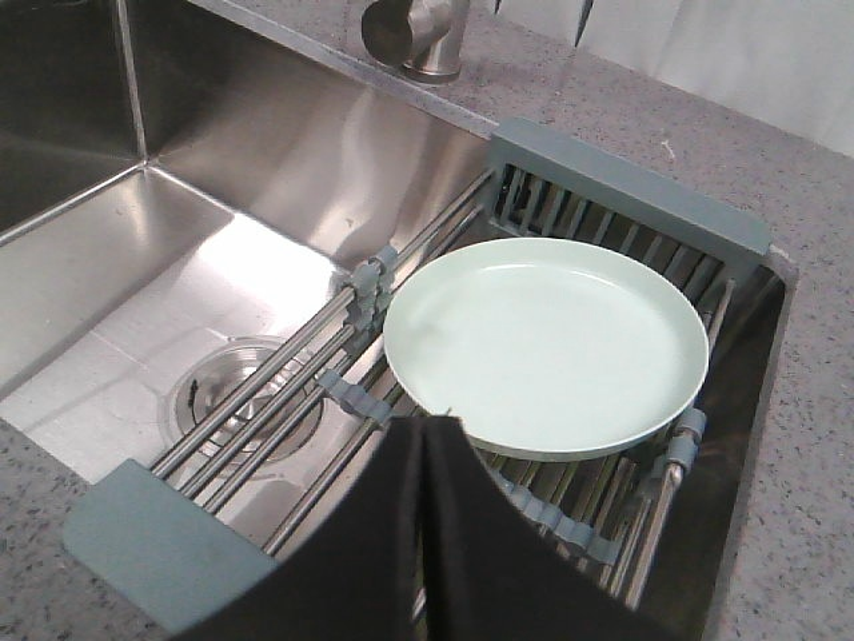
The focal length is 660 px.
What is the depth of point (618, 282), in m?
0.411
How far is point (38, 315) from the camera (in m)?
0.512
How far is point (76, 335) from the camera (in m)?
0.505
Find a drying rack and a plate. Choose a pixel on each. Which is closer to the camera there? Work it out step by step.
Drying rack: pixel (550, 186), depth ≈ 44.8 cm
Plate: pixel (565, 350), depth ≈ 37.4 cm
Comparison: 37.4 < 44.8
Answer: plate
